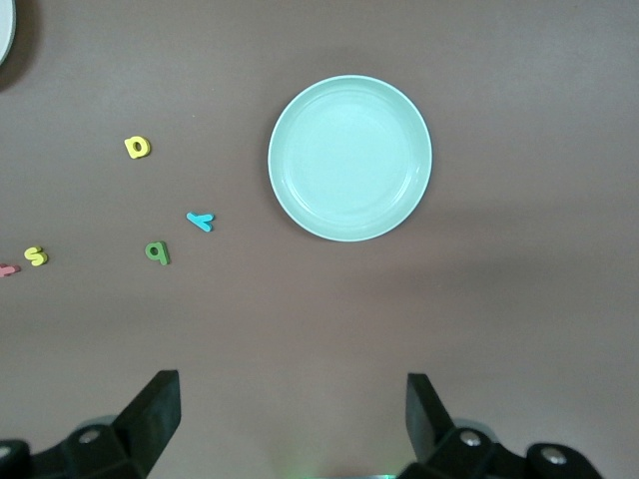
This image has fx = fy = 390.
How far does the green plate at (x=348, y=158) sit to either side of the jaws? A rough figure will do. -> right: 5 cm
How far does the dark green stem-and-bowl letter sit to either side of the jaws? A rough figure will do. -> left: 20 cm
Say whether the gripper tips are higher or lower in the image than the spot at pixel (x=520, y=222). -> lower
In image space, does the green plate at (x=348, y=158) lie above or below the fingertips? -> above
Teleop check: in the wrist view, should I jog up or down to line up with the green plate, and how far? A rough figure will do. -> up: 13 cm
